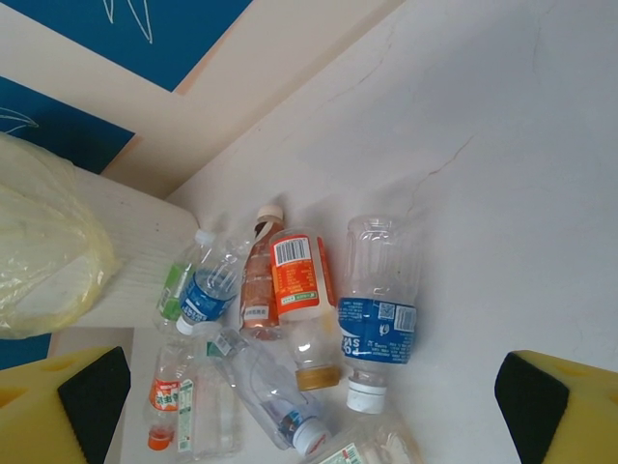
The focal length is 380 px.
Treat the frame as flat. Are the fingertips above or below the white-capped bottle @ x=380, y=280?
below
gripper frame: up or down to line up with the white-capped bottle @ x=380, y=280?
down
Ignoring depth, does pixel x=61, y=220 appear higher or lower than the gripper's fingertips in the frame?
higher
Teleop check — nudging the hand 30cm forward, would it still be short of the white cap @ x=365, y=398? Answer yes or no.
no
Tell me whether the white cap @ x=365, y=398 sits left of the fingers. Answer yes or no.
no
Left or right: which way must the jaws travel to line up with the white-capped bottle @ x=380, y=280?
right
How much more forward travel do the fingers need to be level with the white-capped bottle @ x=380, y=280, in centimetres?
19
